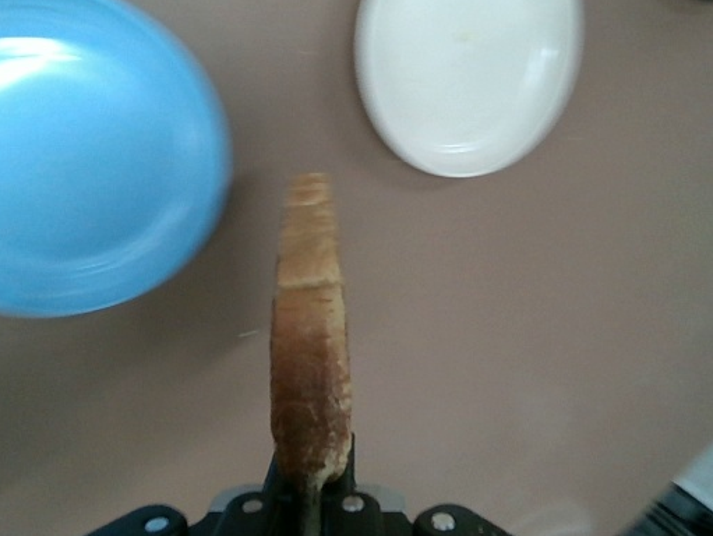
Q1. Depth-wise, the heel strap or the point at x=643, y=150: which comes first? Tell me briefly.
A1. No heel strap in view, so I can't say.

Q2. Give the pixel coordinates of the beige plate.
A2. x=470, y=42

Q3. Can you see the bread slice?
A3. yes

